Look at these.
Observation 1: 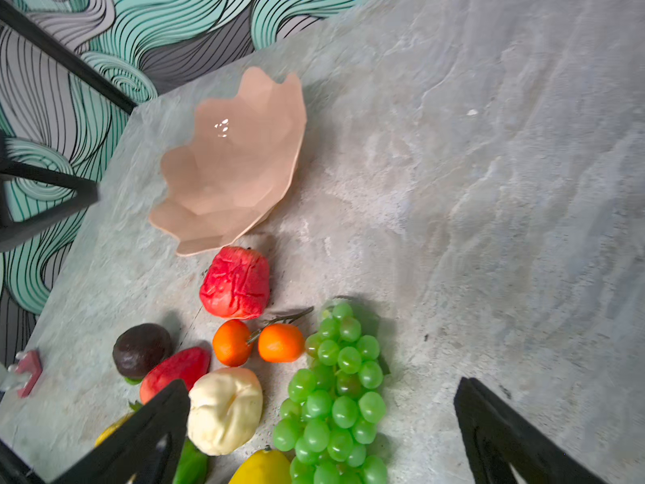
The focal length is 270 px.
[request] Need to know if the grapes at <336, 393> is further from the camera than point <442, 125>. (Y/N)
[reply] N
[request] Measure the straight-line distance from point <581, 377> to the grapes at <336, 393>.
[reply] 16.2 cm
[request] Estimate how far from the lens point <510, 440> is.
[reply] 6.9 cm
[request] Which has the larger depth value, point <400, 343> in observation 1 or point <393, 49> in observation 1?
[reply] Point <393, 49> in observation 1
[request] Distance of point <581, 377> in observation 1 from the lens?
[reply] 17.7 cm
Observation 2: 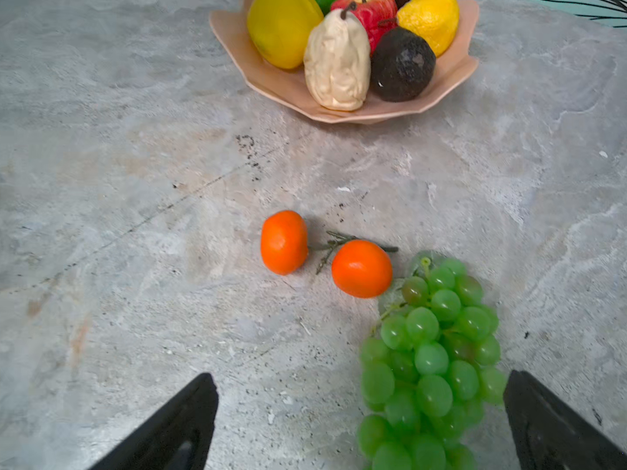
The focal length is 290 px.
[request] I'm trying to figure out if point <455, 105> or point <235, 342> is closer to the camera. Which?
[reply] Point <235, 342>
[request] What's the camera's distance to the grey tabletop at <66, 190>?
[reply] 28.5 cm
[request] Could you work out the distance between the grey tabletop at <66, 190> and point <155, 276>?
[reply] 11.9 cm
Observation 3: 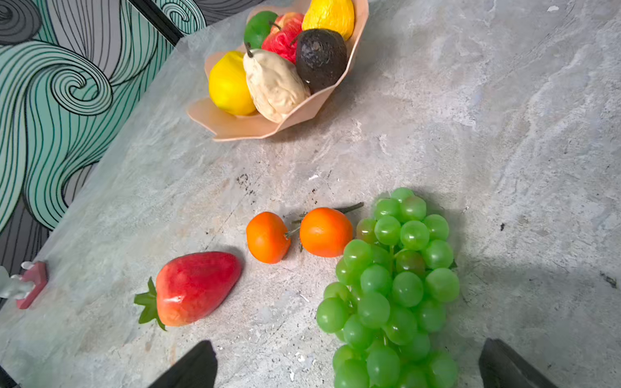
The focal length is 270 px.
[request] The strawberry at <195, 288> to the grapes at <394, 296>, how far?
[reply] 18.2 cm
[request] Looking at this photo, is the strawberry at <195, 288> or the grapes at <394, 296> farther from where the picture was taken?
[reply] The strawberry
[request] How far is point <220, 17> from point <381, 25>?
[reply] 52.6 cm
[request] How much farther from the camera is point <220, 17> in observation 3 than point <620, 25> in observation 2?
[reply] 37.5 cm
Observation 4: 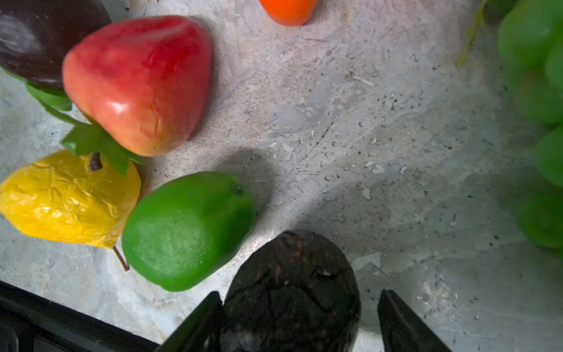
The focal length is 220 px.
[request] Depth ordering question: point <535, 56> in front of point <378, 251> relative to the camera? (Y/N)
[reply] Y
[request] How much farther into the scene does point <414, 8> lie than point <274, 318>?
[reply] 2.7 cm
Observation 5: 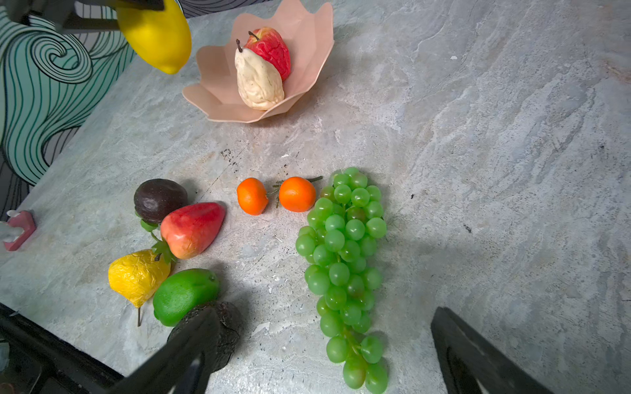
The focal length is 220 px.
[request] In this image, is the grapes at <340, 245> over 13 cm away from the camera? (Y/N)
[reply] Y
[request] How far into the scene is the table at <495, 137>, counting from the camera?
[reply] 24.9 cm
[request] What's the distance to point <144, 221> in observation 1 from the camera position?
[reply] 50.0 cm
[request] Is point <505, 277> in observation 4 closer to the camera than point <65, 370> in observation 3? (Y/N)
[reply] Y
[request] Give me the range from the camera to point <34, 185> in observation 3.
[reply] 62.7 cm
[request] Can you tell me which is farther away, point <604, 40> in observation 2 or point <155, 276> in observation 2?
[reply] Point <604, 40> in observation 2
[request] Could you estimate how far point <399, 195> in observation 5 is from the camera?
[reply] 25.0 cm
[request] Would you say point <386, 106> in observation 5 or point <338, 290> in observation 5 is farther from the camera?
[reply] Point <386, 106> in observation 5
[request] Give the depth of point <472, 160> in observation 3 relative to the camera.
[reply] 20.7 cm
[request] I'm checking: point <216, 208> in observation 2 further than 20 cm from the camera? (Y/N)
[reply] Y
